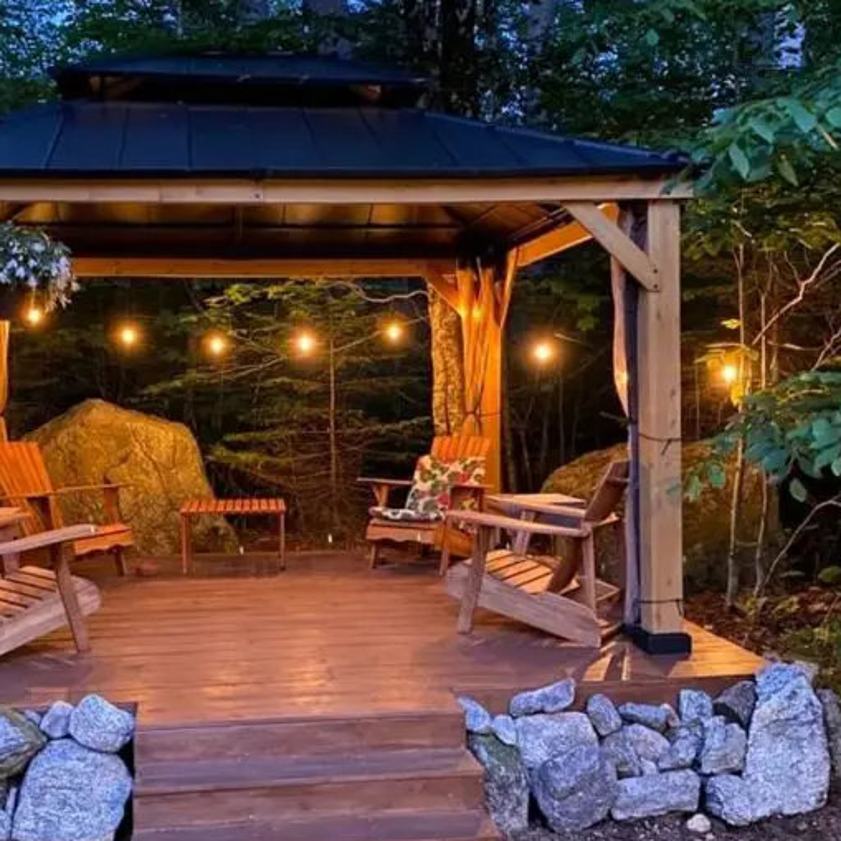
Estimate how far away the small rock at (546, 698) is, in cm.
348.4
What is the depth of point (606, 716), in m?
3.51
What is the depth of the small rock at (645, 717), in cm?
356.2
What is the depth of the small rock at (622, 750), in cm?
343.6
